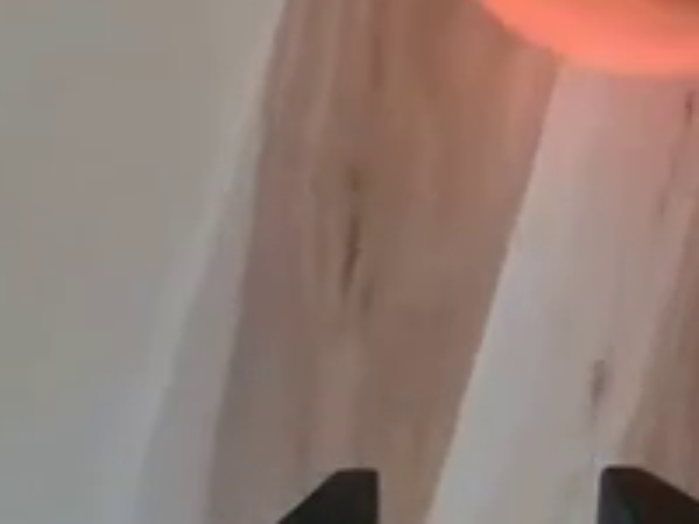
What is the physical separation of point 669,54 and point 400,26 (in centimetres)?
4.4

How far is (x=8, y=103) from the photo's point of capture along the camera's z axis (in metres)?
0.182

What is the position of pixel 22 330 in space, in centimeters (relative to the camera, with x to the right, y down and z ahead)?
(-5.1, 1.1, 17.9)

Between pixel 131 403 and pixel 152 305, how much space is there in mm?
15

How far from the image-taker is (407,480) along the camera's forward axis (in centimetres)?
17.1

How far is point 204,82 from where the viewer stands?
7.08 inches

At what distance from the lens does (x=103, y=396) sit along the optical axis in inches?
6.95

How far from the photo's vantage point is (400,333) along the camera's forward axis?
17.3 centimetres

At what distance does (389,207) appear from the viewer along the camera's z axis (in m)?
0.175

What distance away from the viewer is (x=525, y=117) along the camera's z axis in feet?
0.574

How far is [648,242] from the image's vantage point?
0.563 ft

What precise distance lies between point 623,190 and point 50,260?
8.9 cm

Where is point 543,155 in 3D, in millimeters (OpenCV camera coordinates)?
(30, -16, 174)

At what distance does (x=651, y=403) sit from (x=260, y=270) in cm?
6.3

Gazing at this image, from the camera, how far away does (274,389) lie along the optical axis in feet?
0.572

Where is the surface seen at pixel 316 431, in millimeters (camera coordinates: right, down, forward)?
(-5, 26, 173)
